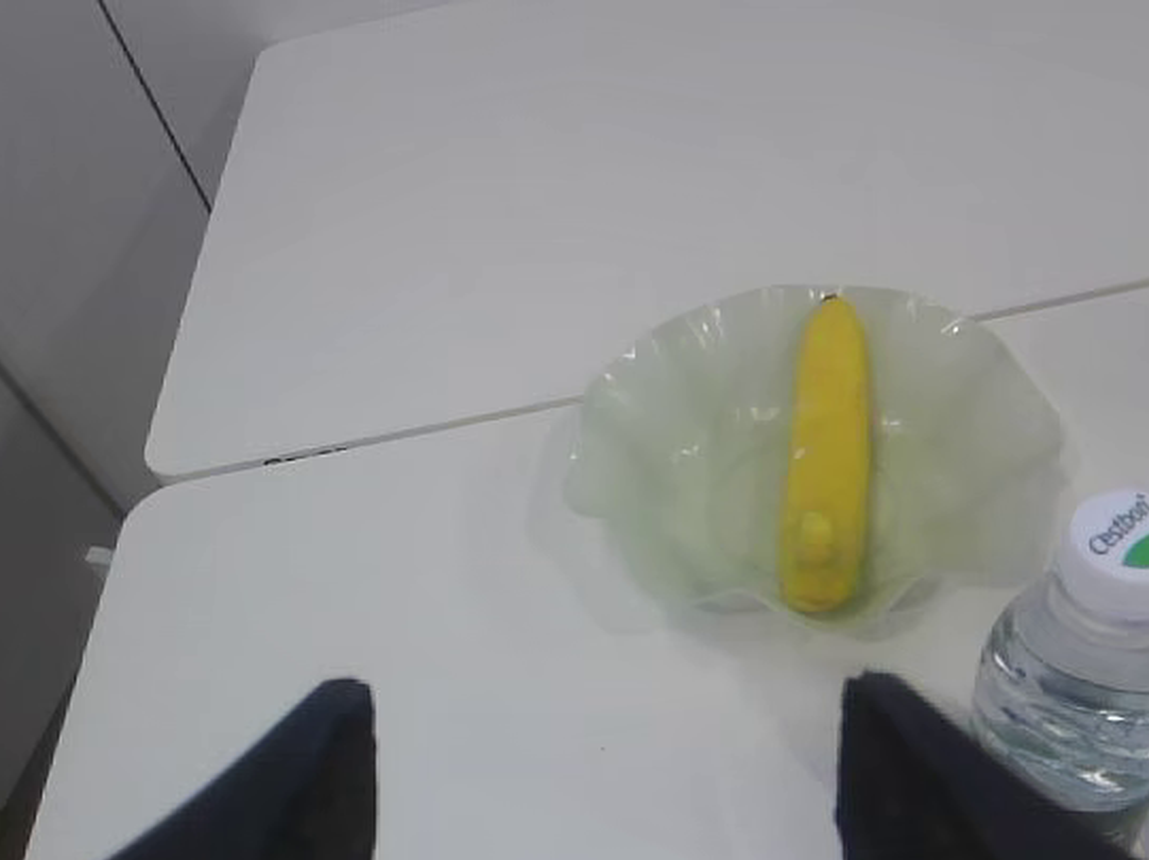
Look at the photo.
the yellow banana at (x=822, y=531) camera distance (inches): 15.3
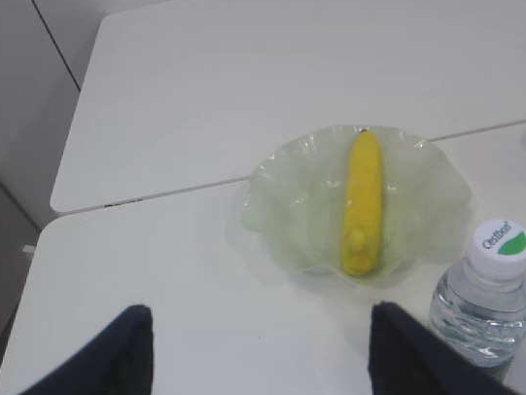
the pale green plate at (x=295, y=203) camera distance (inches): 21.2
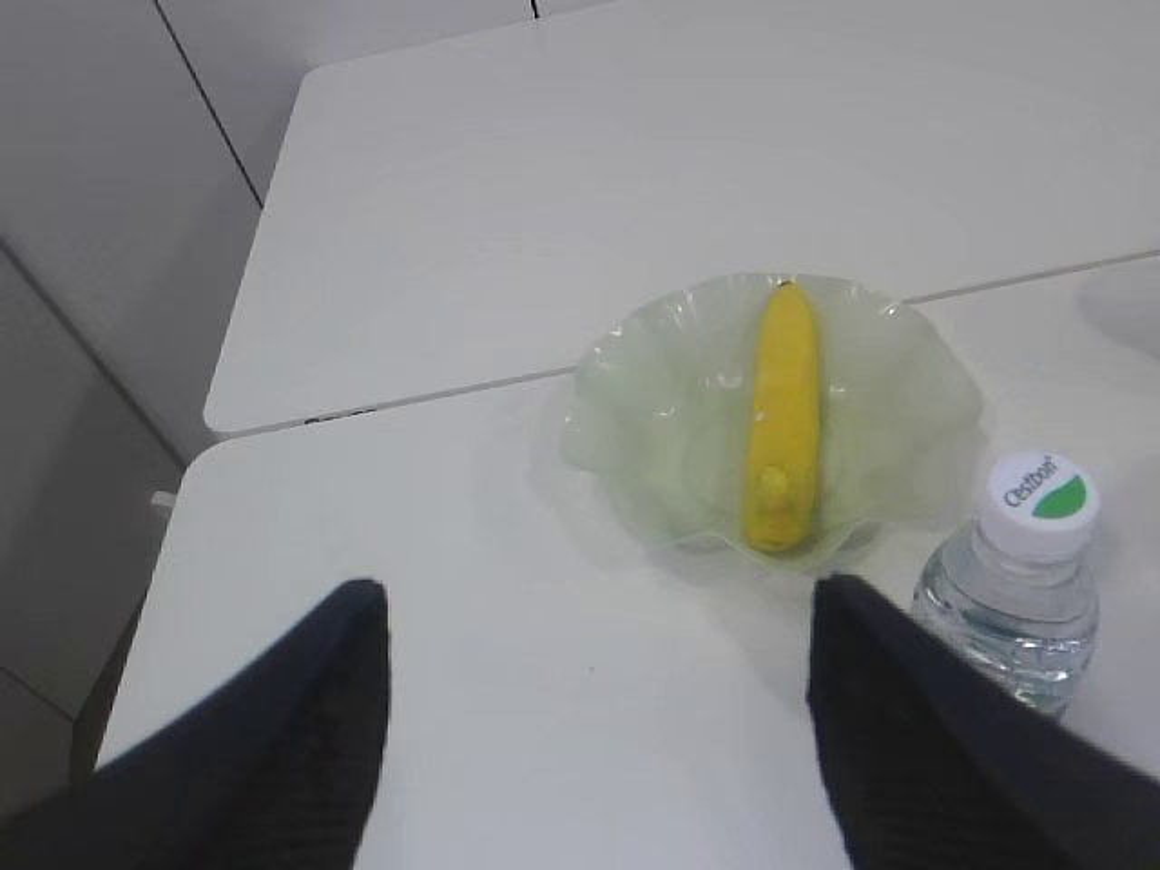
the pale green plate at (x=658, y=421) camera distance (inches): 21.3
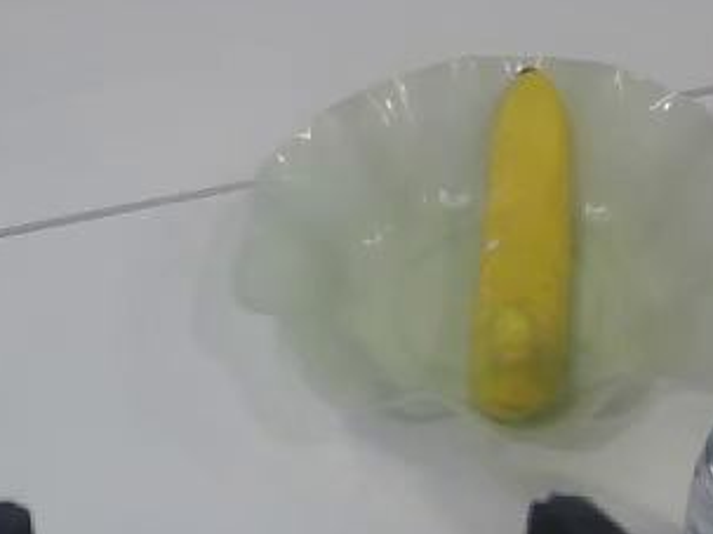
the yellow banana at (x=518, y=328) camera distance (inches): 15.3
